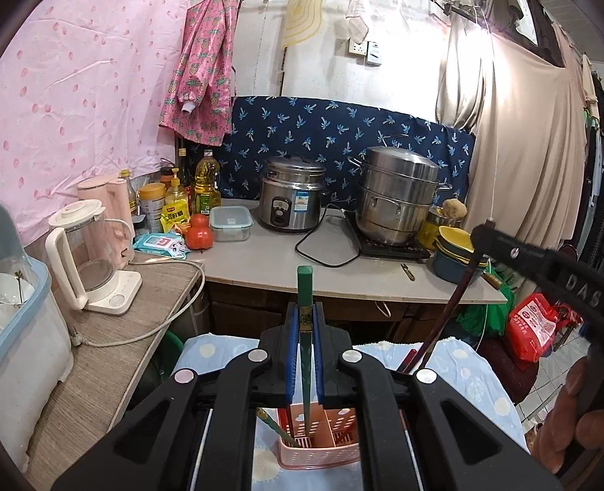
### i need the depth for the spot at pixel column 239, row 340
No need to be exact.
48 cm

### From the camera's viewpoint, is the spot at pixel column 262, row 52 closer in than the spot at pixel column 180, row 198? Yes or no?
no

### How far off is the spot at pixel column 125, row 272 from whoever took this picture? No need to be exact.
48 cm

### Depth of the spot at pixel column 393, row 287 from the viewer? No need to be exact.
67 cm

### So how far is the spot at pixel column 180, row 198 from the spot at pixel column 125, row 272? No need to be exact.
35 cm

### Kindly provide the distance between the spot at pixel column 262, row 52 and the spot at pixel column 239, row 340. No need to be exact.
122 cm

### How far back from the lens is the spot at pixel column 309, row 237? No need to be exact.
90 cm

